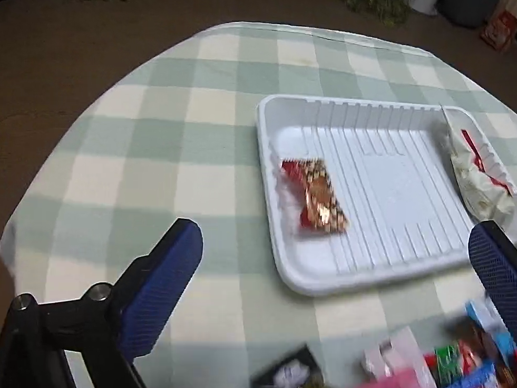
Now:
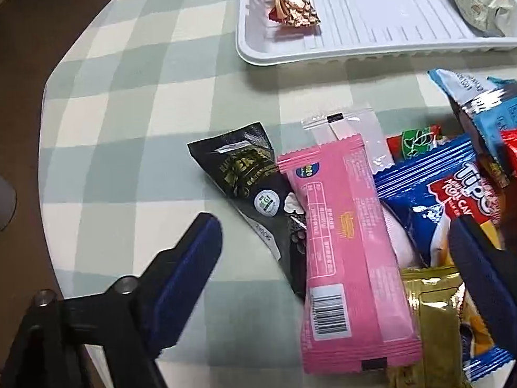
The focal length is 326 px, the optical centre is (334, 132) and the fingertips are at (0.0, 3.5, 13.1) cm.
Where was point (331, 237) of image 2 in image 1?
out of view
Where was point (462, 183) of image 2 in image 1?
out of view
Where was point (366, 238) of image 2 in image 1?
out of view
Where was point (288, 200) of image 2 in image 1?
out of view
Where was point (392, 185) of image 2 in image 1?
out of view
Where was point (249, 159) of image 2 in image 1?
out of view
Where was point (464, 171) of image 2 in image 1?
[488, 382]
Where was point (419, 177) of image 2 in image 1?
out of view
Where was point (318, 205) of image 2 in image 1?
out of view
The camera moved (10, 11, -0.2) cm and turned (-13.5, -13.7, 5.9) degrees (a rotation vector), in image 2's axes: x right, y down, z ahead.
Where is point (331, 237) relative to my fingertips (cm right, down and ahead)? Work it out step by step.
Same point in image 1: out of view, so can't triangulate
Depth by eye ≈ 14.3 cm
Right of the camera ≈ -0.1 cm
Down from the camera ≈ 4.8 cm
Offset = (right, down, depth) - fingertips = (-0.1, 4.8, 14.3) - (0.0, 3.5, 13.1) = (-0.1, 1.3, 1.2) cm
Between the fingers? maybe
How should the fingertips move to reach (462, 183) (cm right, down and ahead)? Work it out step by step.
Same point in image 1: out of view, so can't triangulate
Depth by eye ≈ 16.9 cm
Right of the camera ≈ 7.1 cm
Down from the camera ≈ 2.9 cm
Offset = (right, down, depth) - fingertips = (7.1, 2.9, 16.9) - (0.0, 3.5, 13.1) = (7.1, -0.6, 3.8) cm
Between the fingers? no
